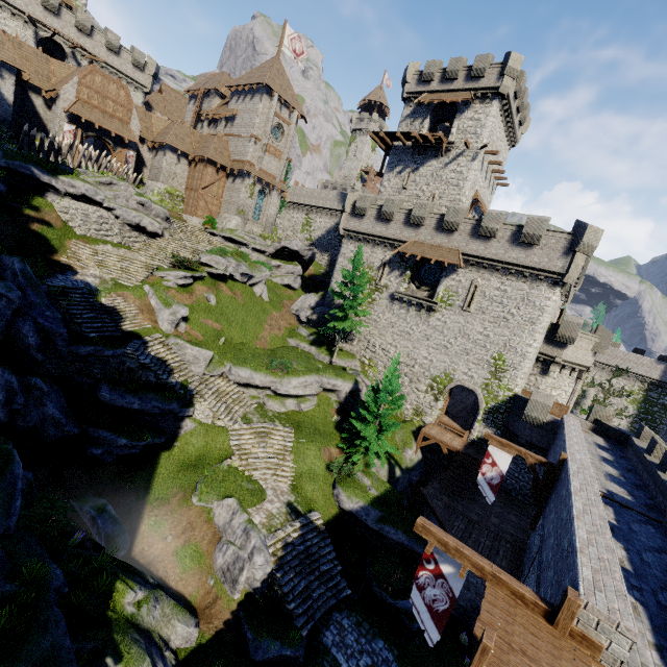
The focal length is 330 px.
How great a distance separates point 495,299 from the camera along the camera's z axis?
26234 mm

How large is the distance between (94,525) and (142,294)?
14.7 metres

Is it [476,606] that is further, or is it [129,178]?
[129,178]

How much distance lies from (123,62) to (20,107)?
19963 mm

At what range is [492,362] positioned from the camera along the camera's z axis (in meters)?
26.3

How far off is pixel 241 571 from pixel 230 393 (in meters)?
11.5

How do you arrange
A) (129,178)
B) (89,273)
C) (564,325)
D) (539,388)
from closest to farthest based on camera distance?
1. (89,273)
2. (564,325)
3. (539,388)
4. (129,178)

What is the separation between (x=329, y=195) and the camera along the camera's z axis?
5078 centimetres

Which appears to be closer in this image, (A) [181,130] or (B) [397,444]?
(B) [397,444]

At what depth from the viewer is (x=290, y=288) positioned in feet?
133

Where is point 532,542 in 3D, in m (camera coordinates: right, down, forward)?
(10.70, 11.26, 17.97)

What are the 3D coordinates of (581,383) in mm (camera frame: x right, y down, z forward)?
(22219, 4444, 29938)

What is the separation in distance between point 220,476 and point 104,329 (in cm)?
1101

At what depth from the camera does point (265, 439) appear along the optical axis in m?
21.8

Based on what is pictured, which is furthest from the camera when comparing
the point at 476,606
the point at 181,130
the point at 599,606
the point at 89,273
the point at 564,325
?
the point at 181,130

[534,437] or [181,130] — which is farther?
[181,130]

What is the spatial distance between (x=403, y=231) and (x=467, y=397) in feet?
73.2

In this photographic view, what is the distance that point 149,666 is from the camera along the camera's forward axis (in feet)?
33.2

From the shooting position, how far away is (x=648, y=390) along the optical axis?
47.1 metres

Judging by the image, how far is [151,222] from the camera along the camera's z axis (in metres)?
29.1

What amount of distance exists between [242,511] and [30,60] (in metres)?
40.8

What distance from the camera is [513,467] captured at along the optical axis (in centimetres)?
2478

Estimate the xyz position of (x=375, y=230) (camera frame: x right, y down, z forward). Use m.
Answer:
(4.02, -9.77, 31.73)
